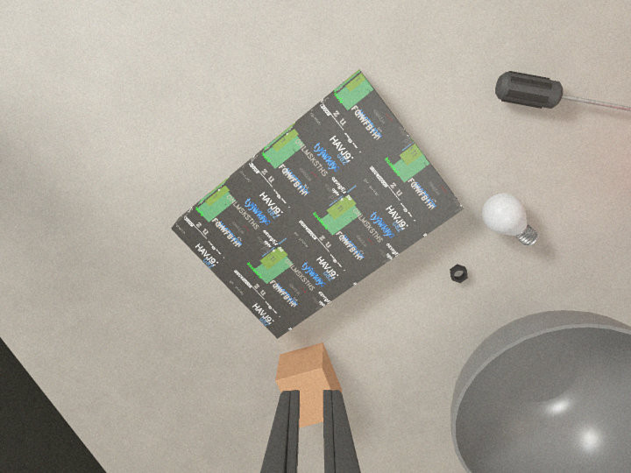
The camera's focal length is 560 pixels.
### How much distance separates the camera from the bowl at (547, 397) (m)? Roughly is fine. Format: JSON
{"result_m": 0.50}

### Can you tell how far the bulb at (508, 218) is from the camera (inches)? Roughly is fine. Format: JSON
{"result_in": 16}

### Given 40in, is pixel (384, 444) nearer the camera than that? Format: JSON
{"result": true}

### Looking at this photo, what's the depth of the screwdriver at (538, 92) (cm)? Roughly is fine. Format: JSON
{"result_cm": 38}

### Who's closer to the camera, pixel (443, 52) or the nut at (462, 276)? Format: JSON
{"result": "pixel (443, 52)"}

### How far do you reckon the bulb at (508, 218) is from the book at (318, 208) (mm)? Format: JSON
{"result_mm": 140}

